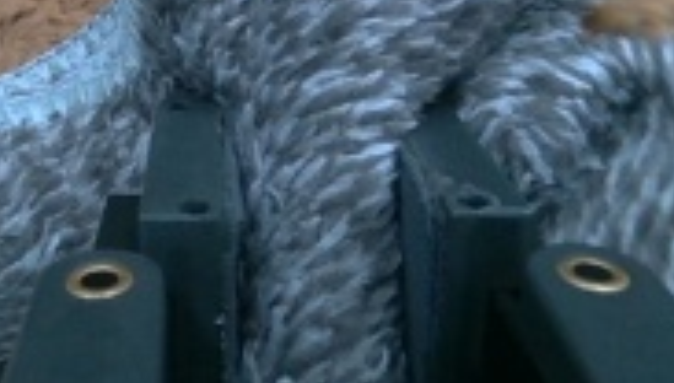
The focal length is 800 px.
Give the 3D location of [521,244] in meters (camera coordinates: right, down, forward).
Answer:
(0.017, 0.005, 0.078)

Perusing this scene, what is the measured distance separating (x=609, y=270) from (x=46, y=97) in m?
0.072

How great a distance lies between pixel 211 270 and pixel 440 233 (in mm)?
22

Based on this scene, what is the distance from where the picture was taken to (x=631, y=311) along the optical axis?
0.070m

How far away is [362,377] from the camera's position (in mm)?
88

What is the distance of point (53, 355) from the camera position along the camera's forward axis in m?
0.060

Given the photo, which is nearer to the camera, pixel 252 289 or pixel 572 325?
pixel 572 325

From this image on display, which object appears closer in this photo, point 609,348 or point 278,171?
point 609,348

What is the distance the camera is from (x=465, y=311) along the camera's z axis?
3.15 inches

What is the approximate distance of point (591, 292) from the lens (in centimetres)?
7.1

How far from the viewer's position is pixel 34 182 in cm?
9.7

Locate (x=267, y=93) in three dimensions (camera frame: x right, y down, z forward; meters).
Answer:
(-0.008, -0.011, 0.091)

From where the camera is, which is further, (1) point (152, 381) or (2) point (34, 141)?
(2) point (34, 141)

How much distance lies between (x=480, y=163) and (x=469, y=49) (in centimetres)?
1.5

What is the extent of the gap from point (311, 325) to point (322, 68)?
2.8cm

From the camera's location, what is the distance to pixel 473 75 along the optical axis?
3.80 inches

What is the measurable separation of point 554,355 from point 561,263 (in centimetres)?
1.1

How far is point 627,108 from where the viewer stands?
0.097 metres

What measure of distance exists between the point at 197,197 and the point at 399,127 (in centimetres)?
2.5

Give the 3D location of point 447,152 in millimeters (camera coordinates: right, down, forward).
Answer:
(11, -4, 87)

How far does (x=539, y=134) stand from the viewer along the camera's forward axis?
96 mm
